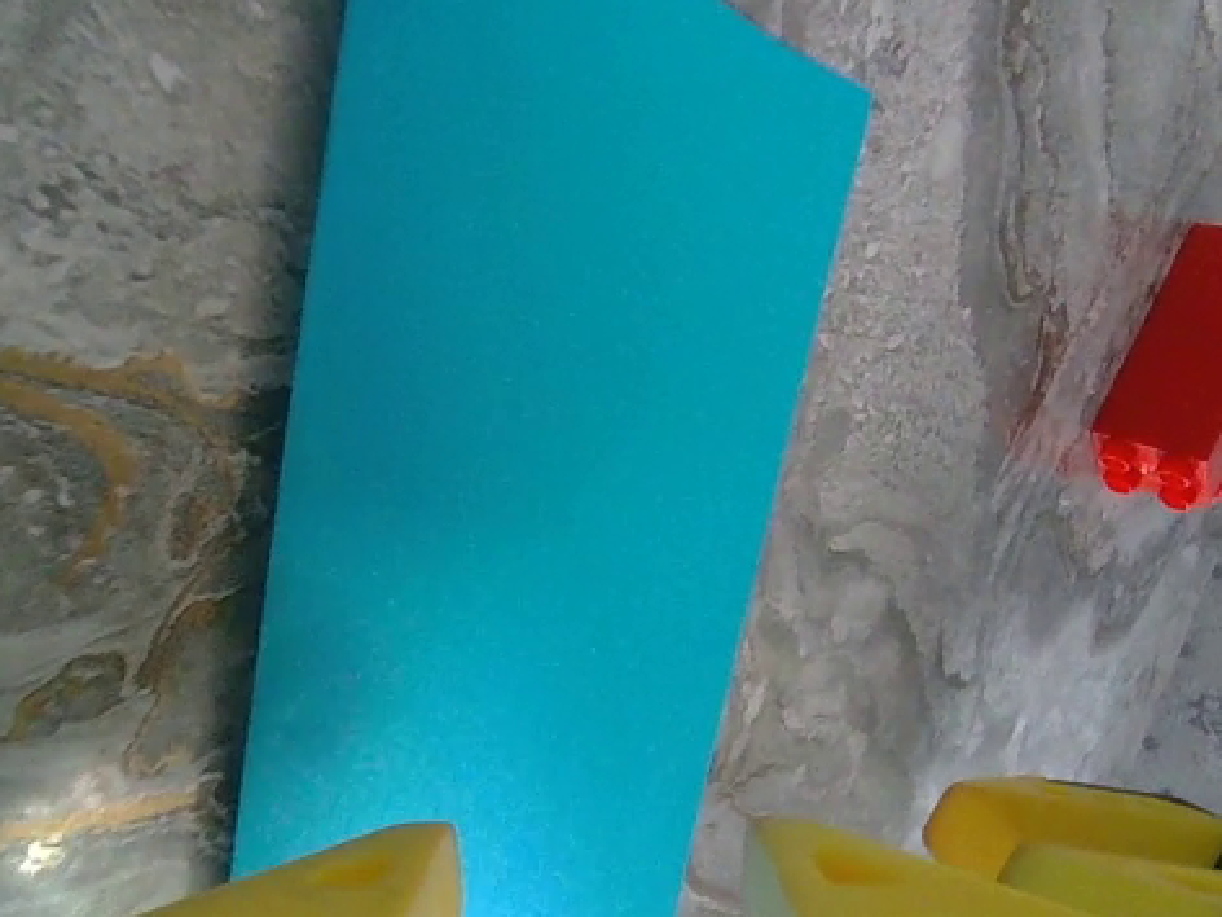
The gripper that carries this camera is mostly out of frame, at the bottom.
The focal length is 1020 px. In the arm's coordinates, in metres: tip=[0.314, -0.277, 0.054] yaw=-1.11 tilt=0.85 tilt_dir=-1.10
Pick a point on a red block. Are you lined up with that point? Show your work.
Red block: at (1181, 420)
Going straight down, the gripper lands at: (371, 724)
Error right in the picture ≈ 0.260 m
Error up in the picture ≈ -0.033 m (as if seen from straight overhead; perspective puts the point's pixel above the landing spot)
Picture right, in the arm's axes = (cos(yaw), sin(yaw)) = (cos(-1.11), sin(-1.11)) = (0.445, -0.896)
Picture up, in the arm's axes = (-sin(yaw), cos(yaw)) = (0.896, 0.445)
Move = error right × picture right + error up × picture up = 0.260 × (0.445, -0.896) + (-0.033) × (0.896, 0.445) = (0.086, -0.248) m
New position = tip + move = (0.314, -0.277) + (0.086, -0.248) = (0.400, -0.525) m
Distance to move = √(0.086² + (-0.248)²) = 0.262 m
Lined up (within 0.02 m)? 0.262 ≥ 0.02, so no
